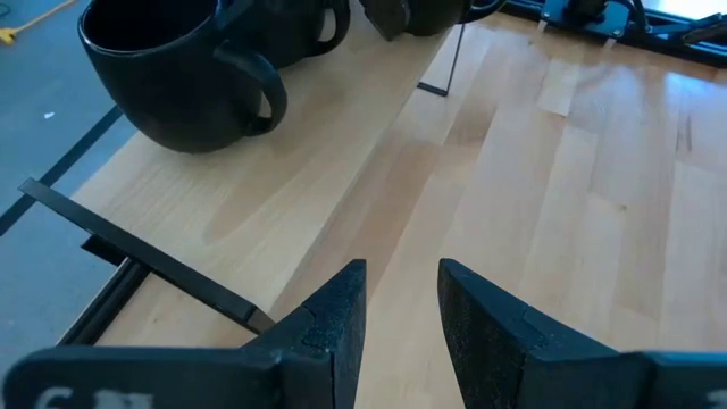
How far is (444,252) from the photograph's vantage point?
42.0 centimetres

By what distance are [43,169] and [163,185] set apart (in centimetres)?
163.9

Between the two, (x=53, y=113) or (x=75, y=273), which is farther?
(x=53, y=113)

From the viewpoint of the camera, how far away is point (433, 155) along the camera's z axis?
0.486m

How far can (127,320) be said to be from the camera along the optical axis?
1.265ft

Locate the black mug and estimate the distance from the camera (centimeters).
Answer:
(172, 73), 21.7 centimeters

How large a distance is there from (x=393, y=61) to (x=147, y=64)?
8.73 inches

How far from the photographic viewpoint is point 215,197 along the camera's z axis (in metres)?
0.288

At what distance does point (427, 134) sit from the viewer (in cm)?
50.2

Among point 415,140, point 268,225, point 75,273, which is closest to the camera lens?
point 268,225

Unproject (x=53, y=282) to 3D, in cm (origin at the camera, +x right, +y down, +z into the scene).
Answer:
(-106.8, 25.3, 124.1)

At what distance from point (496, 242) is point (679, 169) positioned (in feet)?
0.892

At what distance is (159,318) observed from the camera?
1.268 feet

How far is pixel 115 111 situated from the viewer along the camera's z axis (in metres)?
1.607

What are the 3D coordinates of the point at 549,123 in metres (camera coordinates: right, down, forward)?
(0.254, -0.118, 0.509)

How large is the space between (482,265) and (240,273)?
26.8 centimetres

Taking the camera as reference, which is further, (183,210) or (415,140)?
(415,140)

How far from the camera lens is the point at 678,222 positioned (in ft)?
1.421
